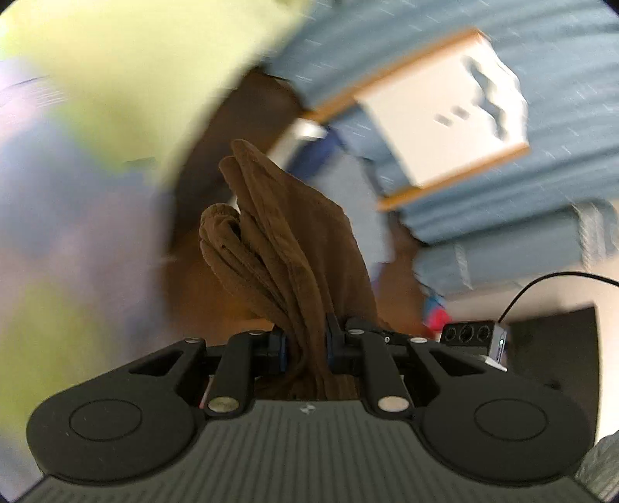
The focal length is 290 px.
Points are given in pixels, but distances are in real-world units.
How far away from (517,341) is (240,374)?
7.692 ft

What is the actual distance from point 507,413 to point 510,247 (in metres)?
2.087

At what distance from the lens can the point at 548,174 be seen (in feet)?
4.455

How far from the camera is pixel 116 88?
30.6cm

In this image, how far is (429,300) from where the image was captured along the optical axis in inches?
87.19

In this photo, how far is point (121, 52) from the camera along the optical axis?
0.309 metres

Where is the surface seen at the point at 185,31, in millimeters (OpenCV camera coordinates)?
(-261, -464, 422)

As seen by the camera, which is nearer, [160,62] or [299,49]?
[160,62]

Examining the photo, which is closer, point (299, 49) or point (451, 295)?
point (299, 49)

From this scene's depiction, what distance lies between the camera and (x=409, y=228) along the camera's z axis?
2.110 metres

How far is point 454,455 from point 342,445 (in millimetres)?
24

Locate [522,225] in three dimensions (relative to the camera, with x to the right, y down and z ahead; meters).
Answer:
(1.562, -0.216, 1.711)

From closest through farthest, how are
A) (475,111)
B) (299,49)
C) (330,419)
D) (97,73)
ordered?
1. (330,419)
2. (97,73)
3. (475,111)
4. (299,49)

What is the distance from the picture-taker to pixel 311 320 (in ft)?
0.381

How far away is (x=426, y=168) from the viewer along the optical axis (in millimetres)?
699

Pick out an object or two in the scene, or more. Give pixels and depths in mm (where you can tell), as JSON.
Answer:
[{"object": "blue bedspread", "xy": [542, 50]}, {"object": "white box", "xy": [445, 116], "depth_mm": 581}]

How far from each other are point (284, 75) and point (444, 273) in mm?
1727

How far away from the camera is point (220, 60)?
0.501 metres
